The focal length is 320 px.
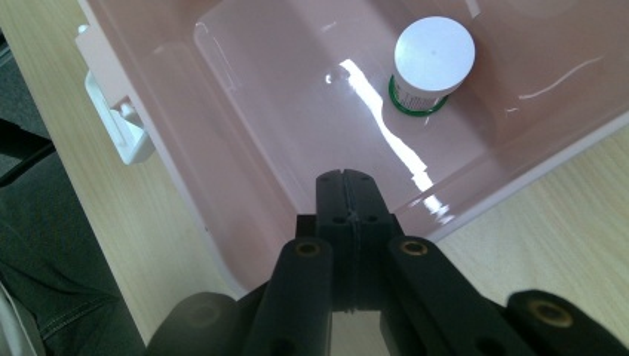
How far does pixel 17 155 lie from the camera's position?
1.524 ft

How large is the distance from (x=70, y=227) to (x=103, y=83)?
299mm

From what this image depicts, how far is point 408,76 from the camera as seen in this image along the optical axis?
0.543 ft

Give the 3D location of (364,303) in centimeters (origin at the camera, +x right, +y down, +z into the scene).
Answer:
(1.3, 3.3, 8.3)

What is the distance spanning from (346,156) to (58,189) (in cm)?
31.6

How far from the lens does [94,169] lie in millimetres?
256

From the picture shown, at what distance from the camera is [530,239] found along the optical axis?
0.20 metres

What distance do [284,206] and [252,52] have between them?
0.384ft

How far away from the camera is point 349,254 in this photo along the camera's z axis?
0.08 m

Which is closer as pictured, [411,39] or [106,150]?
[411,39]

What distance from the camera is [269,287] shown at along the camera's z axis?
0.202 ft

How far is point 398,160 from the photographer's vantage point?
217 millimetres

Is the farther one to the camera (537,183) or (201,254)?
(201,254)

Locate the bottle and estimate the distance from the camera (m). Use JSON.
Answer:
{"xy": [432, 57], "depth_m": 0.165}

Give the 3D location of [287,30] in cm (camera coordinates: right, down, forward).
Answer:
(-2.0, -10.9, 23.7)

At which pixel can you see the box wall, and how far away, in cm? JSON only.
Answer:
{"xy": [245, 111], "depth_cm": 23.6}

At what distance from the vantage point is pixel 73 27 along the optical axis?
0.27m

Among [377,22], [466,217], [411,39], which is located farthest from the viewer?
[377,22]

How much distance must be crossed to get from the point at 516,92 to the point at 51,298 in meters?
0.45
